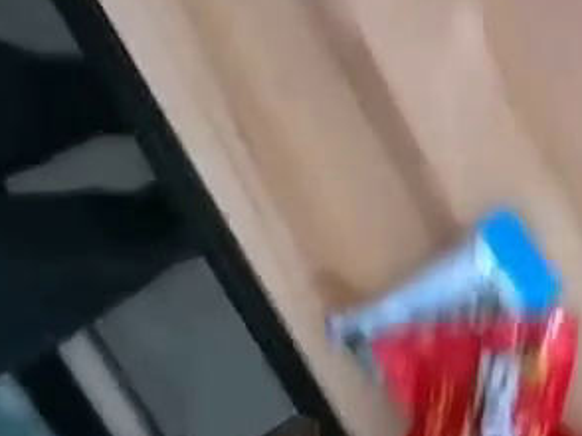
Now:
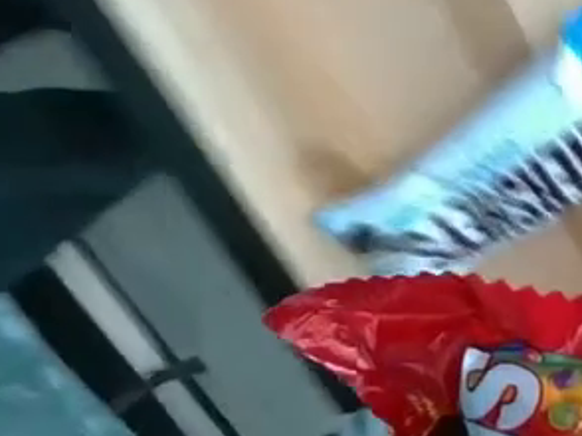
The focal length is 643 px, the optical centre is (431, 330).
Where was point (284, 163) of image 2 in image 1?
[303, 284]
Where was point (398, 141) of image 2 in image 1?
[380, 277]
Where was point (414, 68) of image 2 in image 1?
[392, 234]
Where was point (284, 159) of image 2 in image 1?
[303, 282]
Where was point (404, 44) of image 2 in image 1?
[387, 220]
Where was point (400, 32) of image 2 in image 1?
[384, 213]
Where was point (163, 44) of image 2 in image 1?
[228, 203]
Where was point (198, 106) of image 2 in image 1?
[247, 243]
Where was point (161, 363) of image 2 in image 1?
out of view
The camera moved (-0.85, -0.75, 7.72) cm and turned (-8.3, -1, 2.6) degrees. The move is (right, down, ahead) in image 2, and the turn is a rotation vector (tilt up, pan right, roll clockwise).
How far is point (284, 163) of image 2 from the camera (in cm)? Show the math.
Match in image 1: (303, 284)
Lens distortion: small
With the camera's turn undone = (303, 284) rotated by (8.3, 1, -2.6) degrees = (308, 195)
Disparity in y = 195 - 163 = 32 px
Pixels from centre = 195 - 330 = -135 px
Depth = (focal length * move down - pixels from centre * move ahead) / disparity = (643 * (-0.75) - (-135) * 7.72) / 32 = (-482.25 - (-1042.2)) / 32 = 559.95 / 32 = 17.5 cm
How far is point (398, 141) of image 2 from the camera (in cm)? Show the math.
Match in image 1: (380, 277)
Lens distortion: small
With the camera's turn undone = (380, 277) rotated by (8.3, 1, -2.6) degrees = (386, 184)
Disparity in y = 184 - 141 = 43 px
Pixels from centre = 184 - 330 = -146 px
Depth = (focal length * move down - pixels from centre * move ahead) / disparity = (643 * (-0.75) - (-146) * 7.72) / 43 = (-482.25 - (-1127.12)) / 43 = 644.87 / 43 = 15.0 cm
